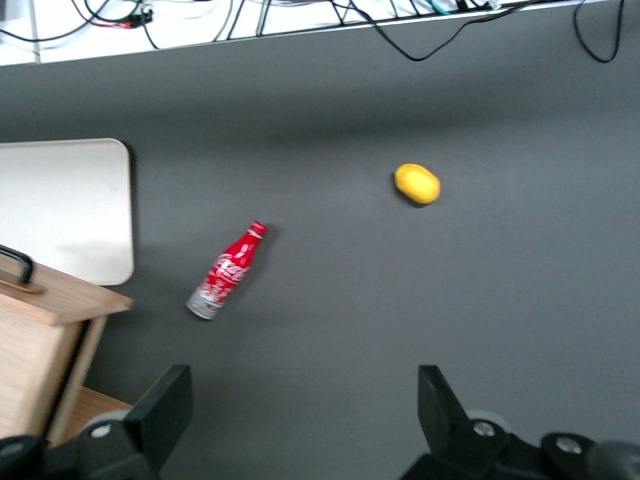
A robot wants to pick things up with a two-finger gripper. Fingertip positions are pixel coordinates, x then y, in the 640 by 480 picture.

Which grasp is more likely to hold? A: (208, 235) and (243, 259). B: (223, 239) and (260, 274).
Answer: B

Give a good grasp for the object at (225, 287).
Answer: [[215, 257], [247, 281]]

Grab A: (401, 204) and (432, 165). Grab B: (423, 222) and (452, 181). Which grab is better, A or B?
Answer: A

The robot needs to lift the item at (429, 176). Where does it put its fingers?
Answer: [[403, 201], [428, 167]]

